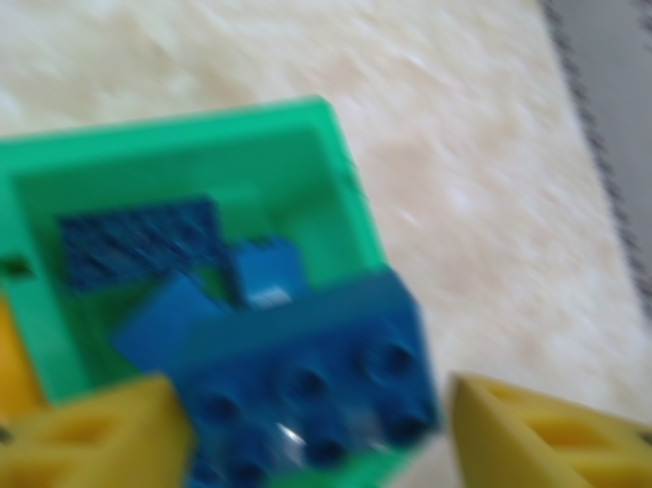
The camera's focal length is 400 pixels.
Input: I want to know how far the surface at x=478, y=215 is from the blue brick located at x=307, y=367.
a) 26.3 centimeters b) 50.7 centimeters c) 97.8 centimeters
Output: a)
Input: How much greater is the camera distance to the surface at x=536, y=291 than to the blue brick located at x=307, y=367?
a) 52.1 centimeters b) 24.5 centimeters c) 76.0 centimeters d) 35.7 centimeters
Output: b)
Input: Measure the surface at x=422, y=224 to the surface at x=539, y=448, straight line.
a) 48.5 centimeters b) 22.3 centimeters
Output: b)
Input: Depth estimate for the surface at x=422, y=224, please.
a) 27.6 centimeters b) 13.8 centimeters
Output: a)
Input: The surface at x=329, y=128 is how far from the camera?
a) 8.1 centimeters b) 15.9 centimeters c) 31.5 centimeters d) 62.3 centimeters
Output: b)
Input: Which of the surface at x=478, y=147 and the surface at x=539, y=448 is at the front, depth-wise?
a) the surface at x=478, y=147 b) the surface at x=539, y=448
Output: b)
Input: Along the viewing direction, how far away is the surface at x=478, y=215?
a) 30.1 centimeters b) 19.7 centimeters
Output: a)
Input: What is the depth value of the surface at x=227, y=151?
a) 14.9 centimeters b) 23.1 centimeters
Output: a)
